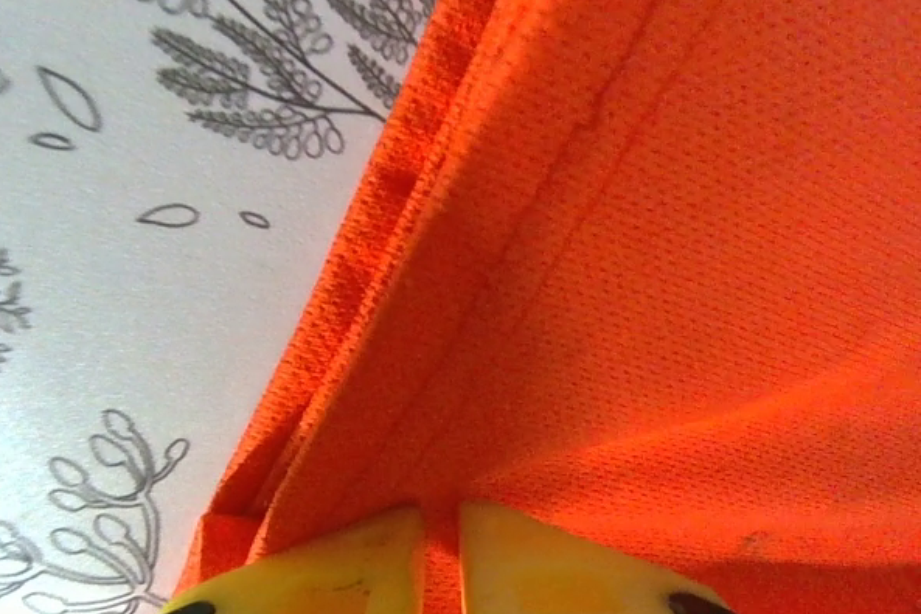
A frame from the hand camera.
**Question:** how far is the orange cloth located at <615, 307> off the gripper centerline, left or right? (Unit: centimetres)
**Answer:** 2.3 cm right

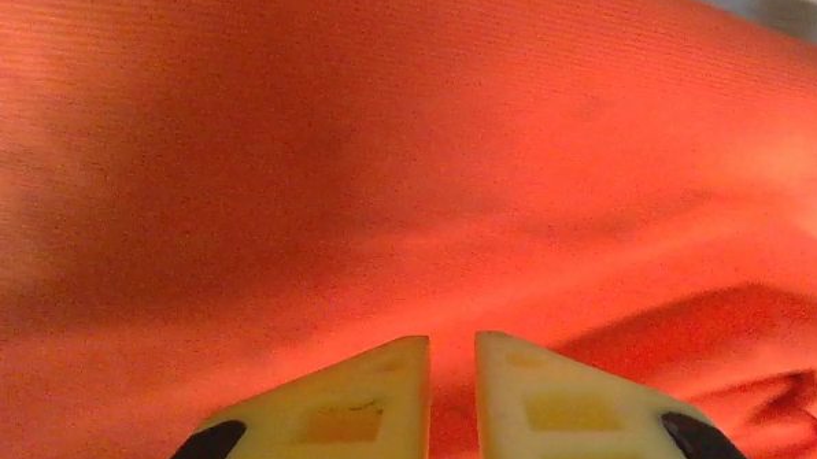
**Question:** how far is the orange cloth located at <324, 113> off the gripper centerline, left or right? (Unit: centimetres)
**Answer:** 2.2 cm left

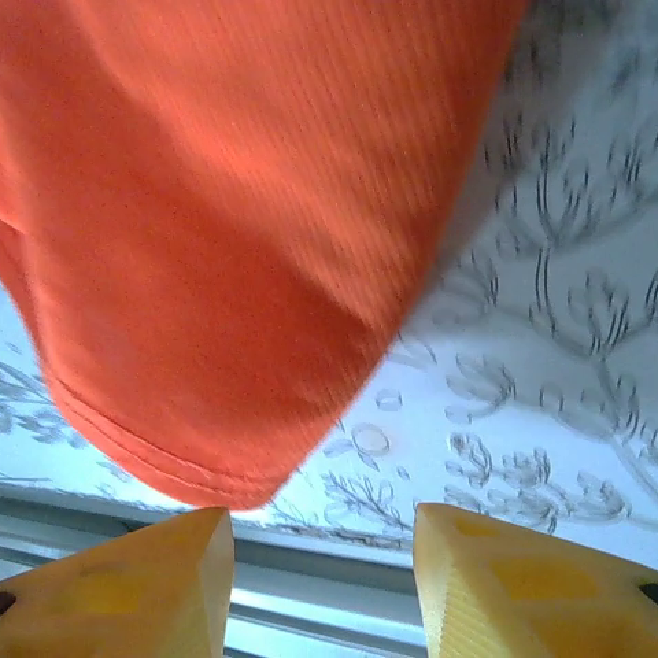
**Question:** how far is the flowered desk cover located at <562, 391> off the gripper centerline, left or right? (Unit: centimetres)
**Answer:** 4.8 cm right

